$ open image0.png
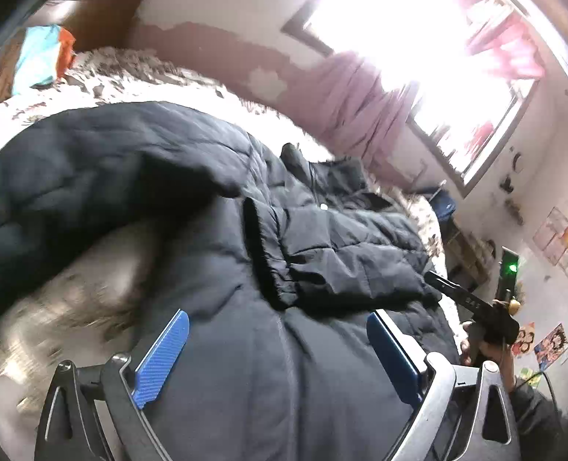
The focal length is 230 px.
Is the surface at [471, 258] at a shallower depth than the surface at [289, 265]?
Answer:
No
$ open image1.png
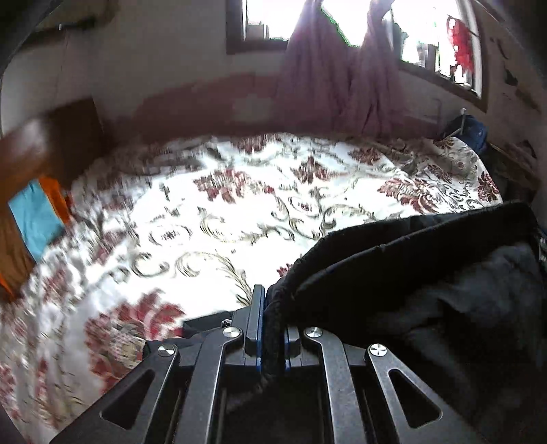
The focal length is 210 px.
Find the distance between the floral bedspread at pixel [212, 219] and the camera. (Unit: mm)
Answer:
That's 370 millimetres.
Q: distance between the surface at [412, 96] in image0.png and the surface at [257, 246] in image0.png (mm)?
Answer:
I get 1379 millimetres.
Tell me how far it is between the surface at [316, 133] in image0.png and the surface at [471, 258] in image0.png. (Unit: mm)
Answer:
Straight line: 1498 millimetres.
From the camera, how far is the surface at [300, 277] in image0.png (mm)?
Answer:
Roughly 194 millimetres.
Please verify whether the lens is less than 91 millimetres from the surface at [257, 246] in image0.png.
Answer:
No
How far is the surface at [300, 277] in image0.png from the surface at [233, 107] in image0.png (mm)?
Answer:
It's about 538 millimetres.
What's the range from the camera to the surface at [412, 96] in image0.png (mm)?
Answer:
Close to 1001 millimetres.
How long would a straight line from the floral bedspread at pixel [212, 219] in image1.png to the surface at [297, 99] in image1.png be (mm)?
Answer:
The distance is about 834 millimetres.
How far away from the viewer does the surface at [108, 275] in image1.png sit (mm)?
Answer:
It's about 244 millimetres away.
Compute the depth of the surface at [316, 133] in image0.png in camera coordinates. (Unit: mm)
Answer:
I'd say 1137 millimetres.
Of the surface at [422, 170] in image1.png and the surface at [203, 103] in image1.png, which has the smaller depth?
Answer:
Pretty sure it's the surface at [422, 170] in image1.png.
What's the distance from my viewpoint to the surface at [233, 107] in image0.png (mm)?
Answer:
547 millimetres or so.
